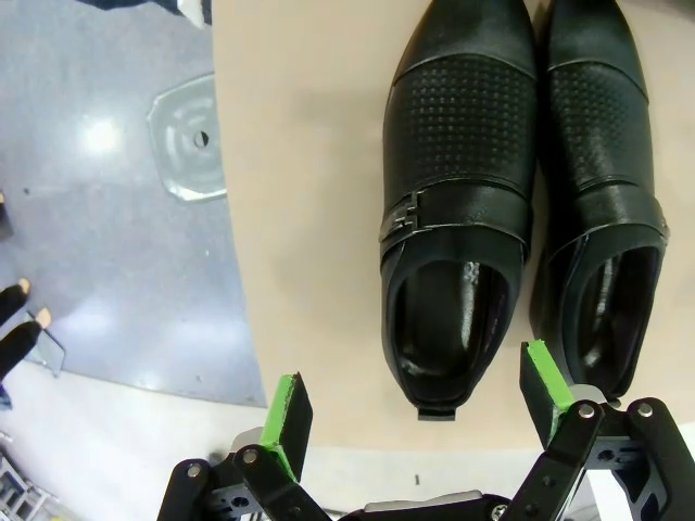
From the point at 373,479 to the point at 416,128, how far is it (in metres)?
1.891

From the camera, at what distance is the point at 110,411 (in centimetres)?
184.1

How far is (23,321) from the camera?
1.703m

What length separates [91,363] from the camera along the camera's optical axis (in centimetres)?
171.8

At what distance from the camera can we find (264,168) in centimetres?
27.3

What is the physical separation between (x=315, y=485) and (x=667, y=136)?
205.9 centimetres

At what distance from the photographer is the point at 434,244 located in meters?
0.181

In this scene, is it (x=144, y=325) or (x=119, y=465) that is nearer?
(x=144, y=325)

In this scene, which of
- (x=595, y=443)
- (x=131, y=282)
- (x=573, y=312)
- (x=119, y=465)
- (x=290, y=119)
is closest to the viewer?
(x=595, y=443)

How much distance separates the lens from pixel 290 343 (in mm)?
332

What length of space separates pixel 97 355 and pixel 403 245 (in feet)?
6.656

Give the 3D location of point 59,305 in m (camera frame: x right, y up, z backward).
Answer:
(-1.455, -0.195, -1.601)

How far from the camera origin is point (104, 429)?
193.6 cm

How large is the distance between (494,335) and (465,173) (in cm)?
8.9

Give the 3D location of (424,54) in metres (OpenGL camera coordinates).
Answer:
(0.042, 0.119, -0.197)

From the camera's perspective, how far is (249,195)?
0.926ft

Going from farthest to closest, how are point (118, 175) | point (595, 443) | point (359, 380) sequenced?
point (118, 175) → point (359, 380) → point (595, 443)

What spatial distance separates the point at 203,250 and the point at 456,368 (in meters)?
1.262

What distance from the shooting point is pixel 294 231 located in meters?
0.289

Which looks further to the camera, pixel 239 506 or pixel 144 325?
pixel 144 325

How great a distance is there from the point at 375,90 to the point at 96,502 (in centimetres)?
392.0

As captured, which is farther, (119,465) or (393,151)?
(119,465)

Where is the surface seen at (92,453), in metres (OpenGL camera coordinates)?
(-1.780, -1.298, -2.114)
